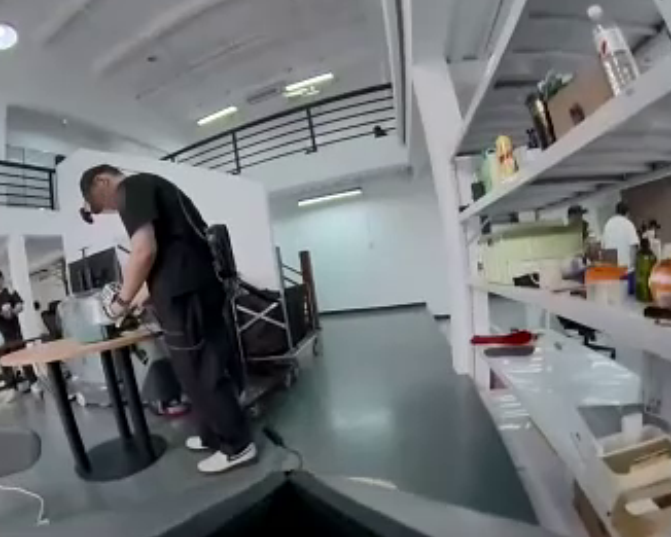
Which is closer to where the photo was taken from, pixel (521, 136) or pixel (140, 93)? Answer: Pixel (521, 136).
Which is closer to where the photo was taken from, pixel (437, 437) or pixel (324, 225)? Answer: Pixel (437, 437).
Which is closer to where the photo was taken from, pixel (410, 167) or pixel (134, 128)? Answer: Pixel (410, 167).
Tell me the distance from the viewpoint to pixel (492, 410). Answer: 177 cm.
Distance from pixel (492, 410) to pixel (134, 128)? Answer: 765 cm.
